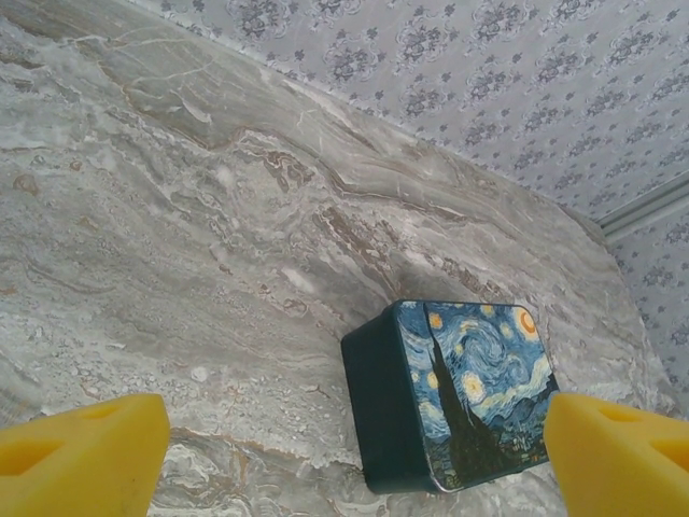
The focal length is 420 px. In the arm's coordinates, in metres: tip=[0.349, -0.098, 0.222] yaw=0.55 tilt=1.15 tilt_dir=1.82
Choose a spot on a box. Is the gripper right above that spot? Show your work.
Box: at (450, 381)
Where the gripper would land: (153, 499)
Error right in the image ~ 0.167 m
Error up in the image ~ 0.078 m
Image right, in the arm's axes = (cos(yaw), sin(yaw)) = (cos(0.55), sin(0.55)) = (0.853, 0.523)
Image up, in the arm's axes = (-sin(yaw), cos(yaw)) = (-0.523, 0.853)
Move = error right * image right + error up * image up = 0.167 * (0.853, 0.523) + 0.078 * (-0.523, 0.853) = (0.102, 0.154) m
New position = tip + move = (0.349, -0.098) + (0.102, 0.154) = (0.451, 0.056) m
Distance to move = sqrt(0.102**2 + 0.154**2) = 0.185 m
Lined up (within 0.02 m)? 0.185 >= 0.02, so no
